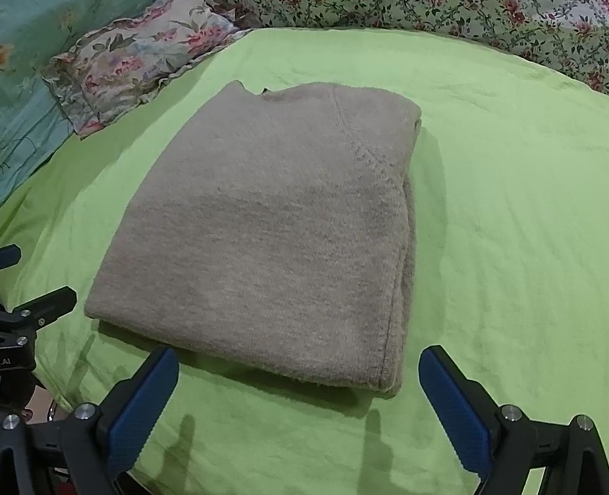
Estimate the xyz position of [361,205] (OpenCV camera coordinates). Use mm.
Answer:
(35, -26, 186)

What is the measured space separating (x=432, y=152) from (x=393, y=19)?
1.200ft

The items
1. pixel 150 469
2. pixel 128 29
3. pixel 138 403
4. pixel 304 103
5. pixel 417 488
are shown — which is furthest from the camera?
pixel 128 29

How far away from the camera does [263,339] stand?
0.15 meters

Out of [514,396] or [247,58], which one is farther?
[247,58]

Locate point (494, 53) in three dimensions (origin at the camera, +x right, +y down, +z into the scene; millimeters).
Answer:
(320, -332, 363)

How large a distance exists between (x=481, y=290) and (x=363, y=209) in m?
0.10

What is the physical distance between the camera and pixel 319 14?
471 millimetres

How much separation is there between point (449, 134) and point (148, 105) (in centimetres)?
51.9

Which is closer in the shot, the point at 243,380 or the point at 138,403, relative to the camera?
the point at 138,403

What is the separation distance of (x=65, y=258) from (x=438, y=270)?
379mm

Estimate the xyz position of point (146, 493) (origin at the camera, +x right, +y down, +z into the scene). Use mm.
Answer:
(-108, 166, 136)

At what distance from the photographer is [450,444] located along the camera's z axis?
0.438 ft

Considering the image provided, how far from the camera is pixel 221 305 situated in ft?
0.55

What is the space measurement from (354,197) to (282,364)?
0.361 ft

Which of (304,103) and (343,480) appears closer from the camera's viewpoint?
(343,480)

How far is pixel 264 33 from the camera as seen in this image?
0.51m

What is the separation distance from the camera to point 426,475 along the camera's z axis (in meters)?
0.13

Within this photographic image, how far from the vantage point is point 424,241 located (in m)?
0.22

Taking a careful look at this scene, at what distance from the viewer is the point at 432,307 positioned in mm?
188

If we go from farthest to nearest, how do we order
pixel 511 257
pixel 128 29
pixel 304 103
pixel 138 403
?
1. pixel 128 29
2. pixel 304 103
3. pixel 511 257
4. pixel 138 403

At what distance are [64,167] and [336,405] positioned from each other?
581mm

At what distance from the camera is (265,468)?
5.55 inches
